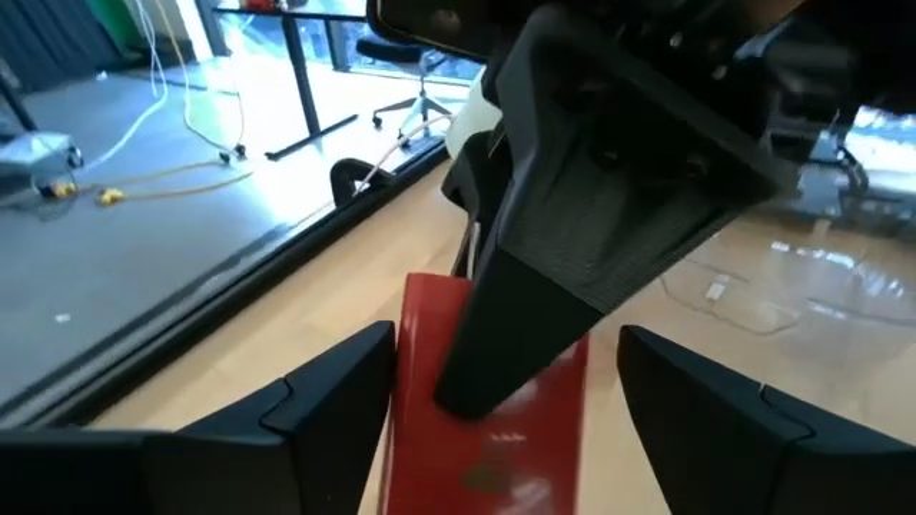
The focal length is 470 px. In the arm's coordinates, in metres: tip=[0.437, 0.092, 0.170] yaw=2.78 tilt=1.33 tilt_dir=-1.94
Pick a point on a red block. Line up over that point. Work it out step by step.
Red block: at (494, 467)
Going straight down, the gripper lands at: (505, 342)
Gap right in the image ≈ -0.004 m
Gap up in the image ≈ -0.022 m
Image right, in the arm's axes = (cos(yaw), sin(yaw)) = (cos(2.78), sin(2.78)) = (-0.935, 0.354)
Image up, in the arm's axes = (-sin(yaw), cos(yaw)) = (-0.354, -0.935)
Move = gap right · image right + gap up · image up = -0.004 · (-0.935, 0.354) + (-0.022) · (-0.354, -0.935) = (0.012, 0.019) m
New position = tip + move = (0.437, 0.092) + (0.012, 0.019) = (0.449, 0.111) m
Length of the move = √(0.012² + 0.019²) = 0.022 m
Lined up before moving (within 0.02 m)? 0.022 ≥ 0.02, so no
